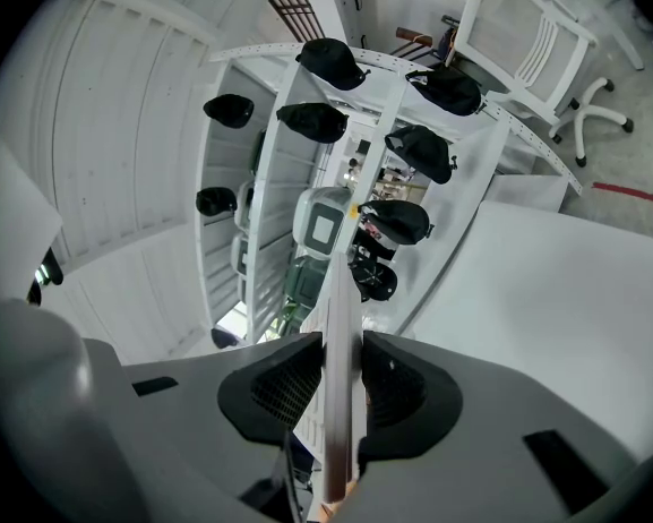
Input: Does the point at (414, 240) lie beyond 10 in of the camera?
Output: yes
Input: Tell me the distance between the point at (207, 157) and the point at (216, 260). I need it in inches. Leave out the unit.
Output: 28.5
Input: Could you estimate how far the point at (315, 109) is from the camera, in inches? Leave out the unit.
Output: 17.6
